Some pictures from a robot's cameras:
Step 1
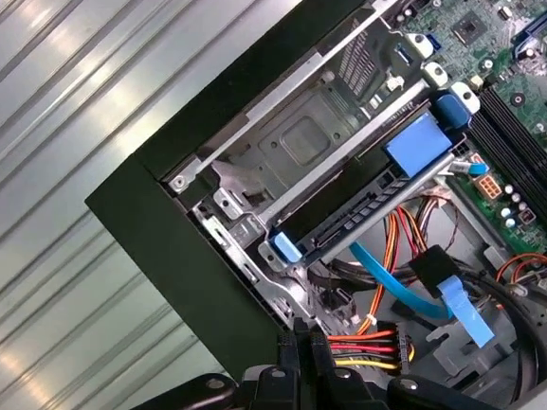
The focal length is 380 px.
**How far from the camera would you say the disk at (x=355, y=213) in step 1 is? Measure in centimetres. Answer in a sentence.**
Seen from the camera, the disk at (x=355, y=213) in step 1 lies at a depth of 19.2cm.

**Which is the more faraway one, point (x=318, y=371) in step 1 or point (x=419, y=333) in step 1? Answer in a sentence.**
Checking point (x=318, y=371) in step 1 against point (x=419, y=333) in step 1, the farther from the camera turns out to be point (x=419, y=333) in step 1.

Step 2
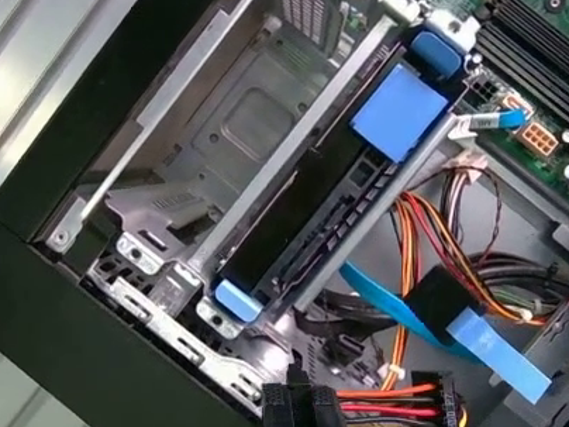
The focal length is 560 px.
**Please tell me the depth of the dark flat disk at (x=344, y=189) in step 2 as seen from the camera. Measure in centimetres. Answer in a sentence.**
The camera sees the dark flat disk at (x=344, y=189) in step 2 at a depth of 18.9cm.

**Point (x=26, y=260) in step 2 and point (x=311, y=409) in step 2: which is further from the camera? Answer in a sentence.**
Of point (x=26, y=260) in step 2 and point (x=311, y=409) in step 2, the one farther from the camera is point (x=26, y=260) in step 2.

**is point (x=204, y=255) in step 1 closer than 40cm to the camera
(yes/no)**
Yes.

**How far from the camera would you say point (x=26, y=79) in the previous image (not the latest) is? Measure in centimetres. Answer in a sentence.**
Measured from the camera, point (x=26, y=79) in the previous image (not the latest) is 36.2cm away.

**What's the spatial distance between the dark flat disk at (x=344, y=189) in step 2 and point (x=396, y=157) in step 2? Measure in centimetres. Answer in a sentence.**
The dark flat disk at (x=344, y=189) in step 2 and point (x=396, y=157) in step 2 sit about 2.0cm from each other.

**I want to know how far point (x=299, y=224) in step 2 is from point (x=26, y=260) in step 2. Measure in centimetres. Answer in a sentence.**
Between point (x=299, y=224) in step 2 and point (x=26, y=260) in step 2, the distance is 9.0cm.

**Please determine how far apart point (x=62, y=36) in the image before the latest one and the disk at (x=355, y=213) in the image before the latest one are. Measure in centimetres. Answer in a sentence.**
As the crow flies, point (x=62, y=36) in the image before the latest one to the disk at (x=355, y=213) in the image before the latest one is 33.7cm.

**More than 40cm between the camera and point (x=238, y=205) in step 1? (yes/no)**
No.

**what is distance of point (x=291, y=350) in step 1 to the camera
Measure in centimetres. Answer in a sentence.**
The depth of point (x=291, y=350) in step 1 is 12.7cm.

